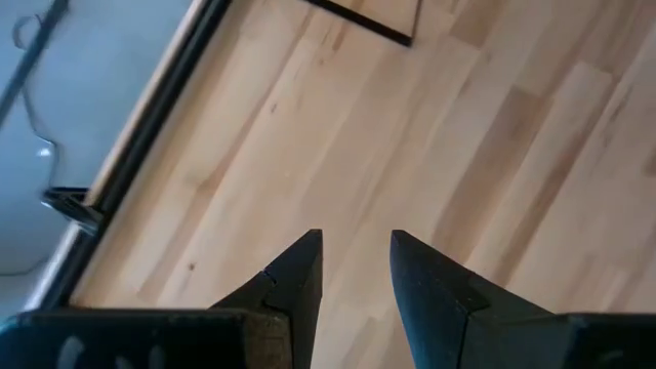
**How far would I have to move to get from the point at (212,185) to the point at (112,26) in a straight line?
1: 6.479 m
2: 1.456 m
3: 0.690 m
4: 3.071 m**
2

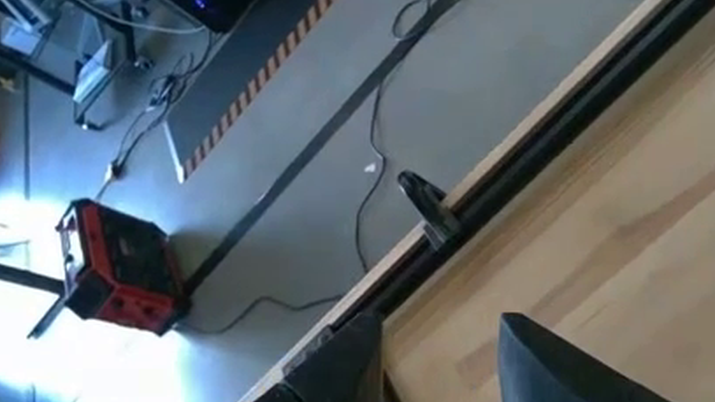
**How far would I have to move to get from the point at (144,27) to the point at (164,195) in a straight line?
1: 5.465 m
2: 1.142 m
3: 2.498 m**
2

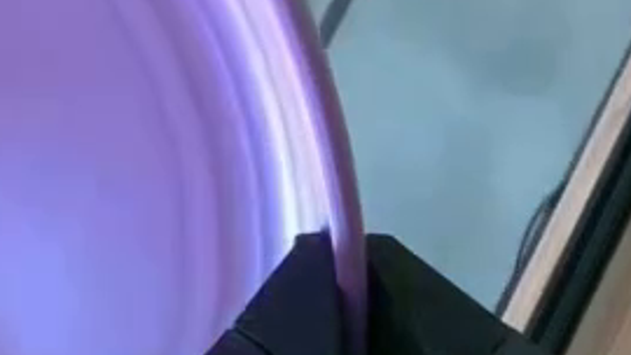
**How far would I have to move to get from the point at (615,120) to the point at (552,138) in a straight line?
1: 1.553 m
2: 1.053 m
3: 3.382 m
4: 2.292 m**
2

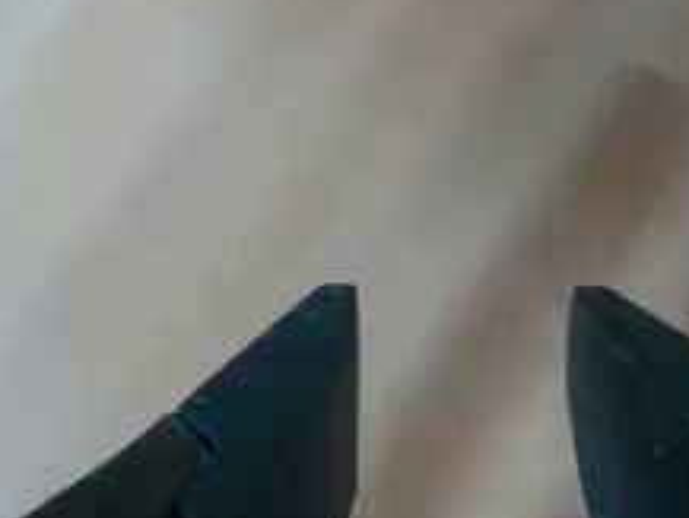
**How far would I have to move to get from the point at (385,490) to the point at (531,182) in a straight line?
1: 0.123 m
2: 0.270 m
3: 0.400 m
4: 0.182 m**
1

